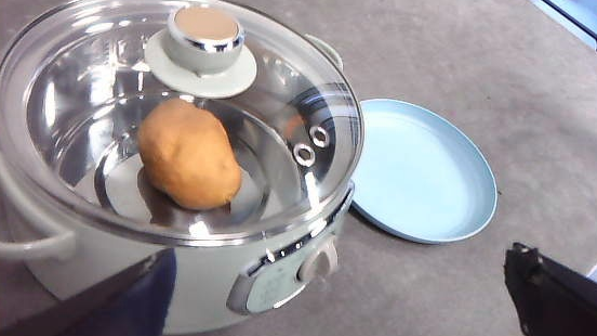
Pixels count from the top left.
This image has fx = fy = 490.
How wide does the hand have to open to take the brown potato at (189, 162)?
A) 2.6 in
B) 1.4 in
A
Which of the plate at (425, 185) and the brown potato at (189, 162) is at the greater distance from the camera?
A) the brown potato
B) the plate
B
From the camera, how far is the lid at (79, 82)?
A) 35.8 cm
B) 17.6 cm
A
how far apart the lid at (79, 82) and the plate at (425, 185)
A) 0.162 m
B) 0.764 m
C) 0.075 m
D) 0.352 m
D
